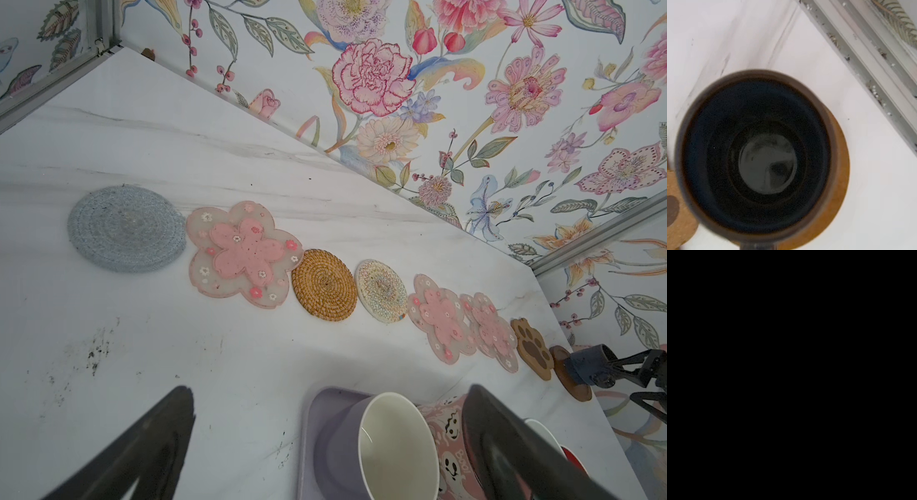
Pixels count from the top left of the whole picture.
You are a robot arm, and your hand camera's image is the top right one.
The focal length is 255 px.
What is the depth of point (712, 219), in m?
0.10
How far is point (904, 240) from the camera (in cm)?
17.1
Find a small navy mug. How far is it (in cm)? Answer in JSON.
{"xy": [756, 154], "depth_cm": 17.6}
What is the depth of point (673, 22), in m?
0.20
